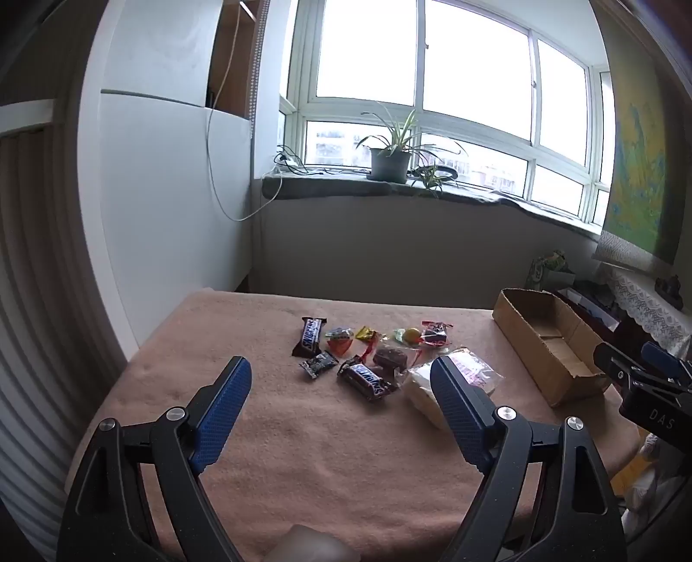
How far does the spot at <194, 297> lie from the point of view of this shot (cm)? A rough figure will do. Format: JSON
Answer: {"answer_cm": 48}
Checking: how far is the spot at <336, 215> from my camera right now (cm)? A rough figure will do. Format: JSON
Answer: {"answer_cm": 85}
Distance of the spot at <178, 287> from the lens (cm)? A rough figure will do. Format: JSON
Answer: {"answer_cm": 46}
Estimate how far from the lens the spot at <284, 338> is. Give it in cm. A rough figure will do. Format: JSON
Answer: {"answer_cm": 40}
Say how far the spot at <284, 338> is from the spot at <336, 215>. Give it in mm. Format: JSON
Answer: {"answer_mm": 553}
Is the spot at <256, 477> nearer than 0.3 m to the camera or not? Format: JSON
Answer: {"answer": true}
